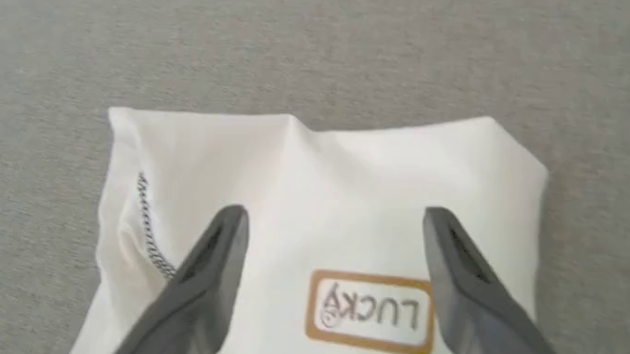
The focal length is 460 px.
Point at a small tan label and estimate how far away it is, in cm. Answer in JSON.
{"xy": [371, 310], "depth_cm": 14.0}
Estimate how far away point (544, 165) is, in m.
0.162
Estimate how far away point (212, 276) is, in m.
0.084
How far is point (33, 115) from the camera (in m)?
0.265
